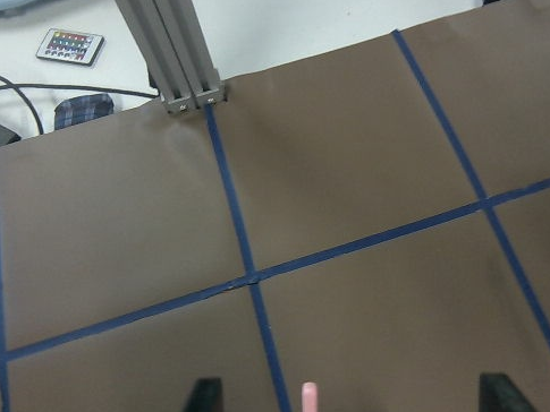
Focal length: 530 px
1. Which is closest to the camera between pixel x=508, y=394 and pixel x=170, y=31?
Of pixel x=508, y=394 and pixel x=170, y=31, the one in front from the camera's view is pixel x=508, y=394.
